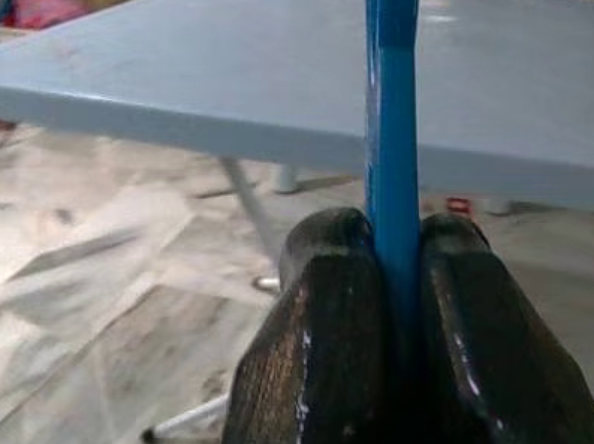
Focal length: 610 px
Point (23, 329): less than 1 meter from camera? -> No
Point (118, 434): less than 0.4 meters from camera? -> No
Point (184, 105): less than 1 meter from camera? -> Yes
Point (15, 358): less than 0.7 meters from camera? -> No
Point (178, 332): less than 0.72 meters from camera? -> No
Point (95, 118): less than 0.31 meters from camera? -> No
